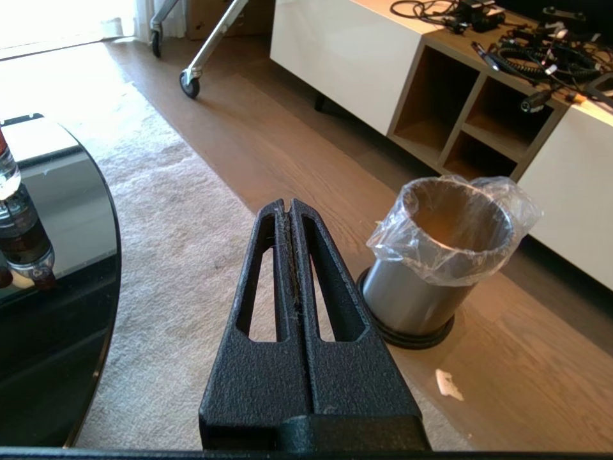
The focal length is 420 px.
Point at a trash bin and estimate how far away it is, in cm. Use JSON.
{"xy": [425, 273], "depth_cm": 64.8}
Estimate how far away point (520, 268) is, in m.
1.069
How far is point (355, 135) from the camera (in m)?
1.451
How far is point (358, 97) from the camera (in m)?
1.283
